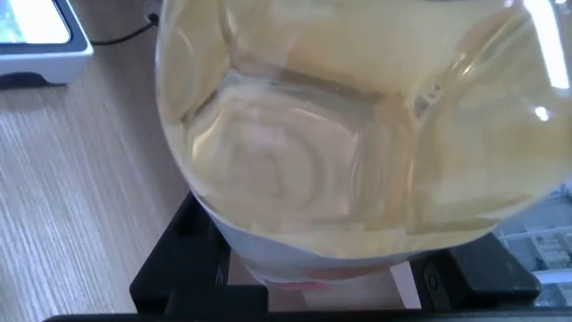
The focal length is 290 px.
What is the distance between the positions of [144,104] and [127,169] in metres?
0.11

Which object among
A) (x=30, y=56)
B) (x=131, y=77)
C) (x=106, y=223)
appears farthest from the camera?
(x=131, y=77)

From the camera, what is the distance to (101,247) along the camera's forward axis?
30.7 centimetres

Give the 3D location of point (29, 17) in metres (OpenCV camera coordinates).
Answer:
(-0.231, -0.130, 0.263)

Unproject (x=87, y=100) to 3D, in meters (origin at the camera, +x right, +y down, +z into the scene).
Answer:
(-0.236, -0.071, 0.346)

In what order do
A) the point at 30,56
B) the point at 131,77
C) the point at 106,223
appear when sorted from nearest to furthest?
the point at 30,56
the point at 106,223
the point at 131,77

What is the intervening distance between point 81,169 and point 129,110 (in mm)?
108

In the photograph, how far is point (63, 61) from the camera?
280mm

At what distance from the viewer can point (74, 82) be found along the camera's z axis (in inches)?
13.41

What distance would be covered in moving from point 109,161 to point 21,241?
4.55 inches

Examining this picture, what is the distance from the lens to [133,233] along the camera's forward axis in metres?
0.34

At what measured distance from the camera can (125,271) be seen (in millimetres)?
318

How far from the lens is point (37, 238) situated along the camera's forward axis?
0.871 feet

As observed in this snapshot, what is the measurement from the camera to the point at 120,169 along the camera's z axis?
13.88 inches

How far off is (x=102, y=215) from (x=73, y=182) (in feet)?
0.15

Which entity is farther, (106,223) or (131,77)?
(131,77)

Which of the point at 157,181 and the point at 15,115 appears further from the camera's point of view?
the point at 157,181

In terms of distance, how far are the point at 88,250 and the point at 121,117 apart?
0.17 metres

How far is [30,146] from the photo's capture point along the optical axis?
28.4 centimetres

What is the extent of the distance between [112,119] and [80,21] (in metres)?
0.13

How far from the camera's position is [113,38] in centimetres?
40.5

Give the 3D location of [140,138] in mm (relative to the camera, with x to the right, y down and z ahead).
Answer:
(-193, -30, 391)

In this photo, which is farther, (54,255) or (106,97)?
(106,97)
